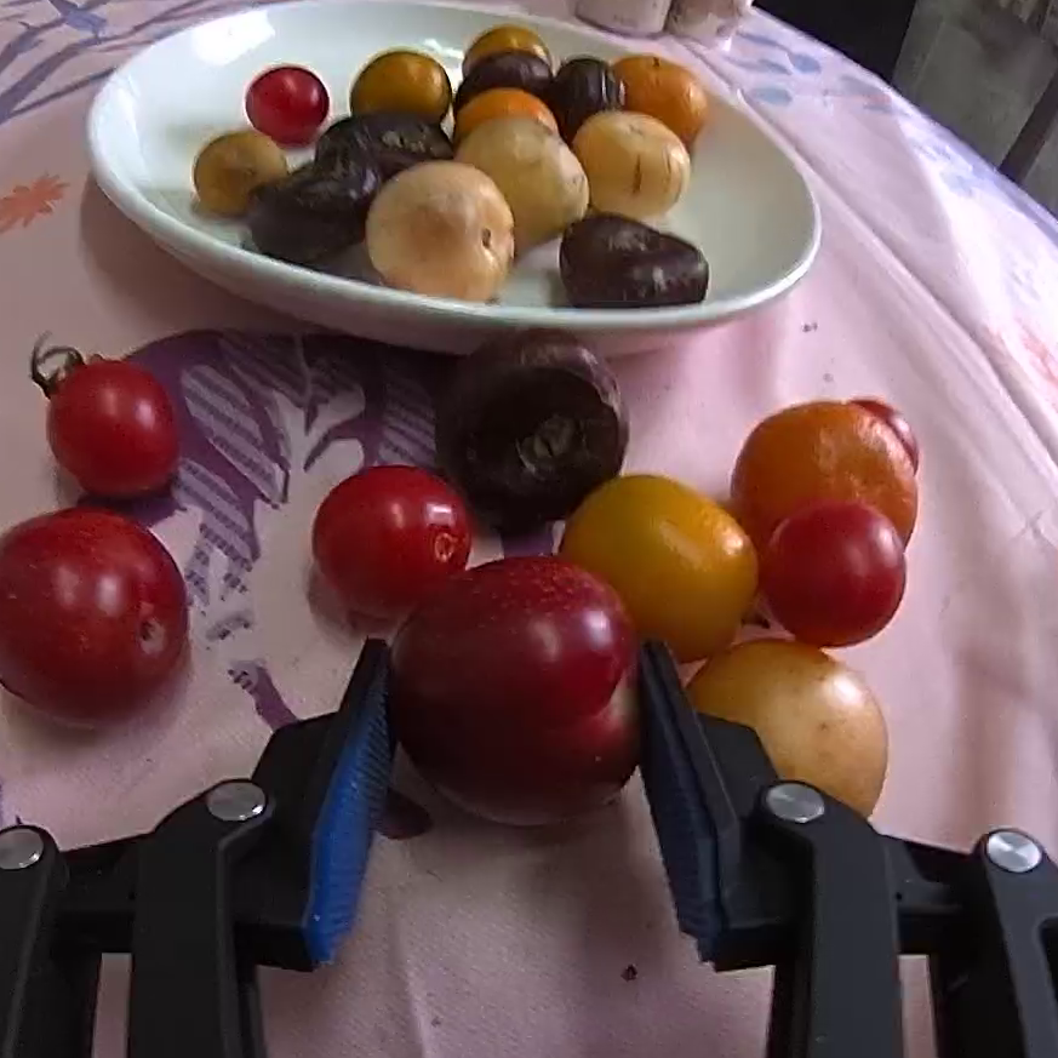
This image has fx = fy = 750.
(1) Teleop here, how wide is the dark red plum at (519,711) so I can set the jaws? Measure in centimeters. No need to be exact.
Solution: 4 cm
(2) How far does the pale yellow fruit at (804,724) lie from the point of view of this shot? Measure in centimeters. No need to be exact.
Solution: 12 cm
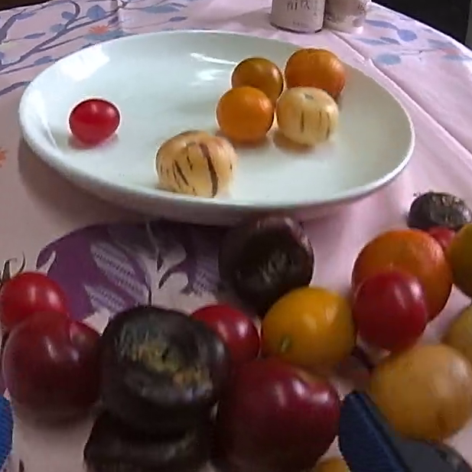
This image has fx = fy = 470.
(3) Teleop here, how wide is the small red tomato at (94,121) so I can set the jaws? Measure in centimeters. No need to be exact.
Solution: 3 cm
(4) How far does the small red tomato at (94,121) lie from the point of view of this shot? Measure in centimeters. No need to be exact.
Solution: 27 cm
